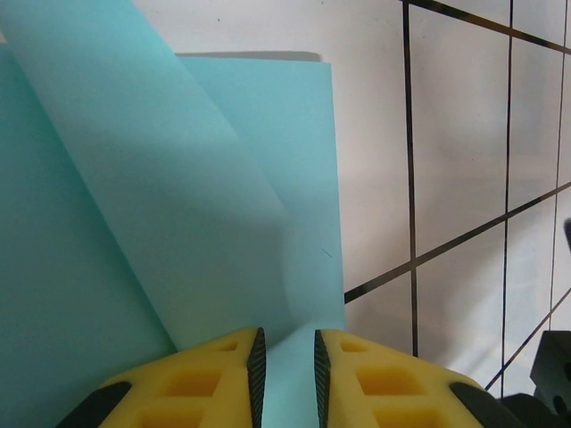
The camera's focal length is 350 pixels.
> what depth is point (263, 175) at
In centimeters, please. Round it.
approx. 9 cm
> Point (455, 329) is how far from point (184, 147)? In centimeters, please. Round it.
approx. 16 cm
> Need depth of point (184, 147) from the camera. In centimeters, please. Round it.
approx. 8 cm
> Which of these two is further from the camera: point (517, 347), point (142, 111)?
point (517, 347)
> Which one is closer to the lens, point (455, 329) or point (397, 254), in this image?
point (397, 254)
